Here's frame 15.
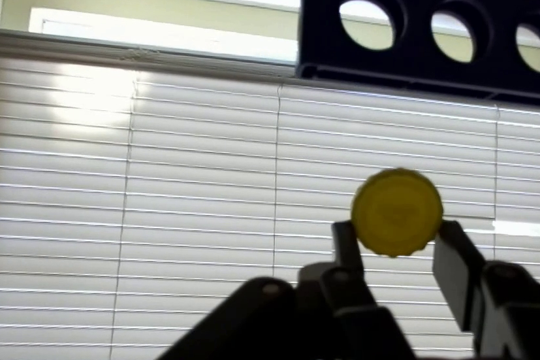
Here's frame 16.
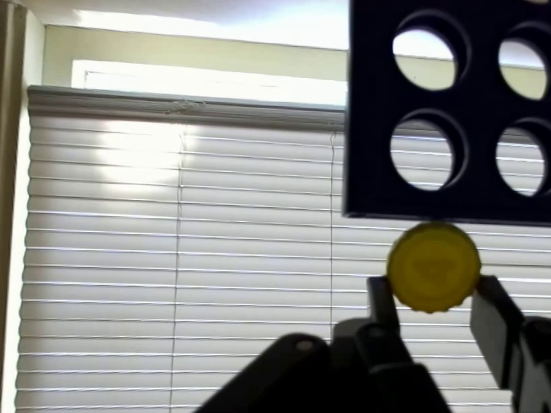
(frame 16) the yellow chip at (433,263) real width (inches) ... 1.2
